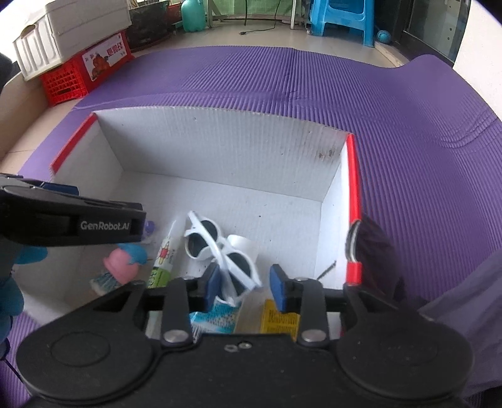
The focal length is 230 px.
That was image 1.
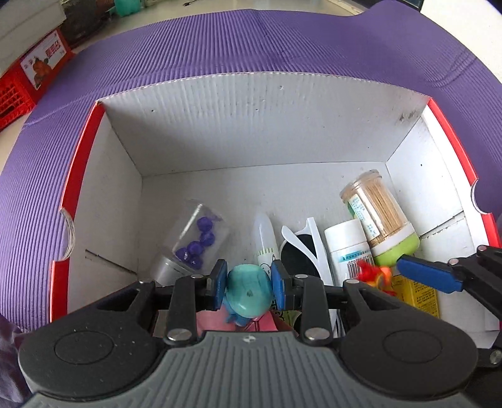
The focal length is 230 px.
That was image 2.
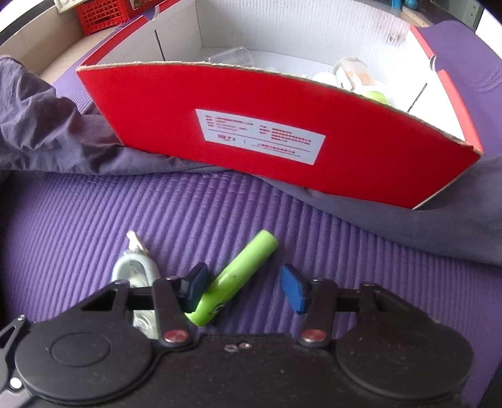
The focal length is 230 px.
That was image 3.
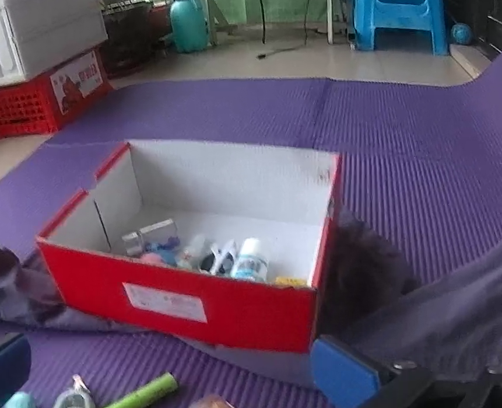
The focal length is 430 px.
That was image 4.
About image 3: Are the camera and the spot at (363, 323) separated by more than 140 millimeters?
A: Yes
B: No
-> B
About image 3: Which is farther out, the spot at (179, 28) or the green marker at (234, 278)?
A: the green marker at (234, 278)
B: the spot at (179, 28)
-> B
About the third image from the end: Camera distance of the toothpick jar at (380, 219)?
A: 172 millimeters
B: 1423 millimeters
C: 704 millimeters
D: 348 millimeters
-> A
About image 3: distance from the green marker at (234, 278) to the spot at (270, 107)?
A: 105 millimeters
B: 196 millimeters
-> A
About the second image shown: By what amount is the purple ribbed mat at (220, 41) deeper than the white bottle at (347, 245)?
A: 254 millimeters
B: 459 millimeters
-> A
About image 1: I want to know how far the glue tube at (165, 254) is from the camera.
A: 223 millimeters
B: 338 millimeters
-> A
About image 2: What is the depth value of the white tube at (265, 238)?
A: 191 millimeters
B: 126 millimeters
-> A
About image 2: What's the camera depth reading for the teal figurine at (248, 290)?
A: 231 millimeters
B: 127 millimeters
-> B
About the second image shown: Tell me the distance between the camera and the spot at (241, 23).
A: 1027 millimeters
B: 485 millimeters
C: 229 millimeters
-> B
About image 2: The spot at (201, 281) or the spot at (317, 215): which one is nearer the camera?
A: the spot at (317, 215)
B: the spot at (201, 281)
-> B
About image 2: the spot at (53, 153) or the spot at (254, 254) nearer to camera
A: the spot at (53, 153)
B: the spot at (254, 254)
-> B
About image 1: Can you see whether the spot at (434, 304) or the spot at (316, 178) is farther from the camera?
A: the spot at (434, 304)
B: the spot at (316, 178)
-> B
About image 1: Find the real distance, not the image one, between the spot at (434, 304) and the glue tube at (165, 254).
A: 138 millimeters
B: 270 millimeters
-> B
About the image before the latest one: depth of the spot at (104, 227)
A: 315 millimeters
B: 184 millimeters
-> B
